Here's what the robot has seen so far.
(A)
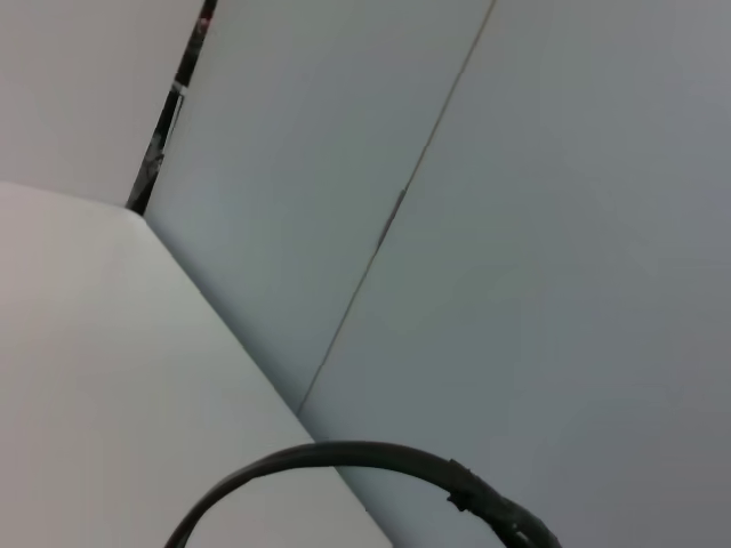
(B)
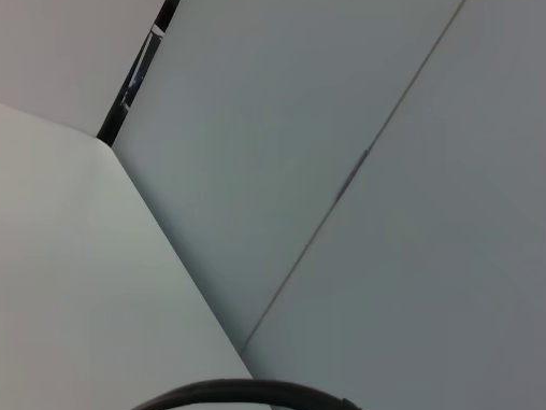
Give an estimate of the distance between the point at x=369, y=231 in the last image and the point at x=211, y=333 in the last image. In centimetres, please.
16.8
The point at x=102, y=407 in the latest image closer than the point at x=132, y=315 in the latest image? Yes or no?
Yes
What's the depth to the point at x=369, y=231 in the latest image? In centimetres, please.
47.7
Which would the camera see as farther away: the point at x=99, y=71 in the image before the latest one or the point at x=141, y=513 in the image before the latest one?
point at x=99, y=71 in the image before the latest one
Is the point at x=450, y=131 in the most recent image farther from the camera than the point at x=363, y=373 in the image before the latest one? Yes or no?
No
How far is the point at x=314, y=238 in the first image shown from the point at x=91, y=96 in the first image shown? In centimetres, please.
33.3
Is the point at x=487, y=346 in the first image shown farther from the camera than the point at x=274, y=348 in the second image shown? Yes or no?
No
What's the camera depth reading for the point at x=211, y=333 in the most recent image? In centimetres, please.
54.8
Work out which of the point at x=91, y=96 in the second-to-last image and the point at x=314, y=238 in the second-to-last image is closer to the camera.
point at x=314, y=238 in the second-to-last image
